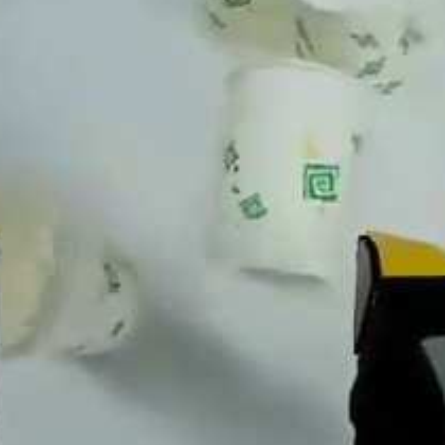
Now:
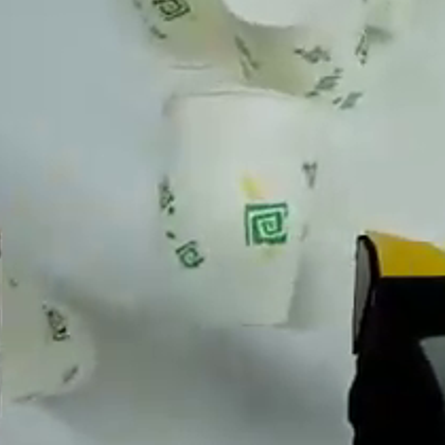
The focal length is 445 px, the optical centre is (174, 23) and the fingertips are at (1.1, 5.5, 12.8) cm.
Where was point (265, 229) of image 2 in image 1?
[319, 187]
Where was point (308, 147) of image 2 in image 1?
[356, 121]
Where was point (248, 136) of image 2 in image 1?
[309, 104]
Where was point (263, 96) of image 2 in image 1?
[321, 71]
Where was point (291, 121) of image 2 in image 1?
[344, 96]
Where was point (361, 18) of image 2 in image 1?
[405, 15]
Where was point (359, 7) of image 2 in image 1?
[404, 5]
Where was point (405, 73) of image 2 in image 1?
[435, 71]
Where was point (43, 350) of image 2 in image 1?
[96, 304]
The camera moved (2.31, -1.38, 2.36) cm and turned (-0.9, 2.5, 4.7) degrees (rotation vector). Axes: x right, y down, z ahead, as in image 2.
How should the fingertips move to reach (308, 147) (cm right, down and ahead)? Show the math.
Match in image 1: (356, 121)
Lens distortion: large, but it has little effect on this depth
Without the rotation = (356, 121) rotated by (0.9, -2.5, -4.7) degrees = (340, 98)
Shift in y = 98 − 147 = -49 px
Pixels from centre = 98 − 23 = 75 px
Depth = (focal length × move down − pixels from centre × move ahead) ÷ shift = (445 × (-1.38) − 75 × 2.36) ÷ (-49) = (-614.1 − 177) ÷ (-49) = -791.1 ÷ (-49) = 16.1 cm
Right of the camera ≈ 5.1 cm
Down from the camera ≈ 4.8 cm
From the fingertips = (right, down, depth) − fingertips = (5.1, 4.8, 16.1) − (1.1, 5.5, 12.8) = (4.0, -0.7, 3.3) cm
Between the fingers? no
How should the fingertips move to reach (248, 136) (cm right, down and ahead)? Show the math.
Match in image 1: (309, 104)
Lens distortion: small
Without the rotation = (309, 104) rotated by (0.9, -2.5, -4.7) degrees = (294, 85)
Shift in y = 85 − 136 = -51 px
Pixels from centre = 85 − 23 = 62 px
Depth = (focal length × move down − pixels from centre × move ahead) ÷ shift = (445 × (-1.38) − 62 × 2.36) ÷ (-51) = (-614.1 − 146.32) ÷ (-51) = -760.42 ÷ (-51) = 14.9 cm
Right of the camera ≈ 2.6 cm
Down from the camera ≈ 3.9 cm
From the fingertips = (right, down, depth) − fingertips = (2.6, 3.9, 14.9) − (1.1, 5.5, 12.8) = (1.5, -1.6, 2.1) cm
Between the fingers? no
